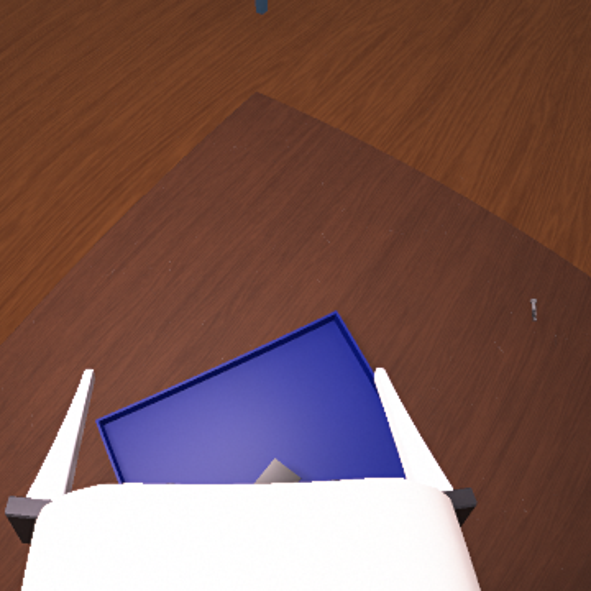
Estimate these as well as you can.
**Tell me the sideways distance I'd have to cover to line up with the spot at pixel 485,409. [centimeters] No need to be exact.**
27 cm to the right

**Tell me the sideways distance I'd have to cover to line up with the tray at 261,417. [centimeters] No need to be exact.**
4 cm to the right

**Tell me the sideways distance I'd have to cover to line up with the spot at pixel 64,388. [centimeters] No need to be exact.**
17 cm to the left

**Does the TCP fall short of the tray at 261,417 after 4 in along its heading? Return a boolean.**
true

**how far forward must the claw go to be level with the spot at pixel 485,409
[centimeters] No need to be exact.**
19 cm

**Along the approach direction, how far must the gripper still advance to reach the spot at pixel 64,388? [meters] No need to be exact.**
0.26 m

